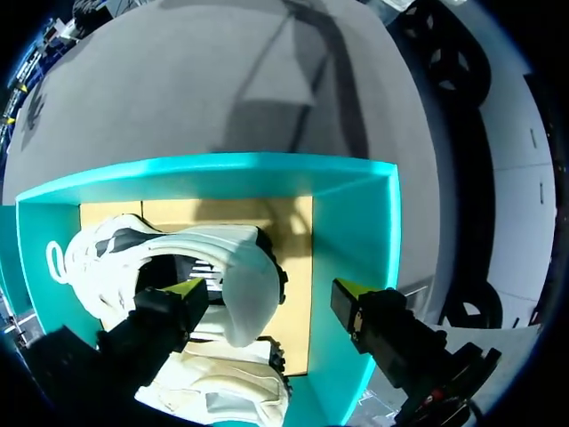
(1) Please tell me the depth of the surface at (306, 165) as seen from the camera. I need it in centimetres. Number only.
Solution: 7.8
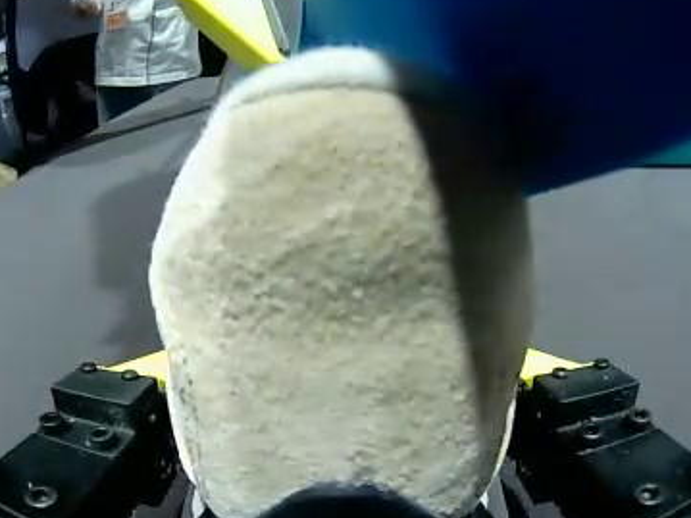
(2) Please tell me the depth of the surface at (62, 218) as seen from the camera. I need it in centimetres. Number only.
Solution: 26.9
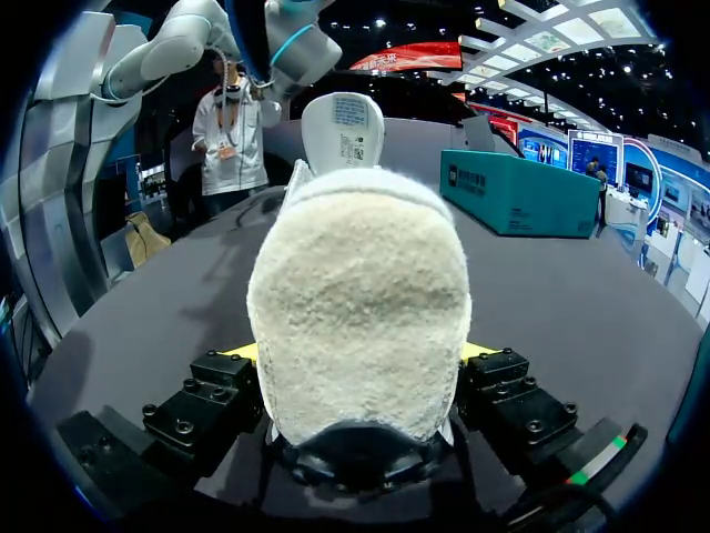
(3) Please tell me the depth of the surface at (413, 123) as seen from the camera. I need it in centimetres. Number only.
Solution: 222.0
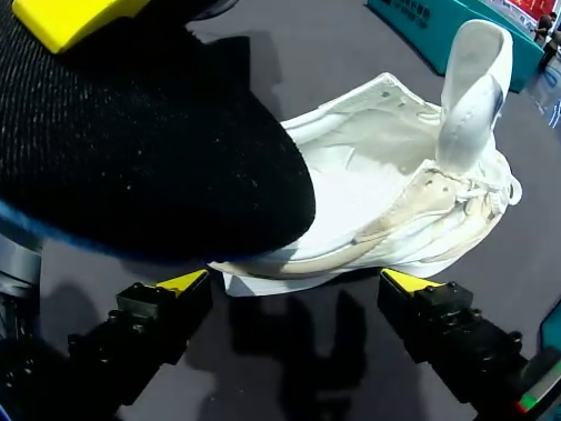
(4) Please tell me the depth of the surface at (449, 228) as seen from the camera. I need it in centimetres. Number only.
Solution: 12.2
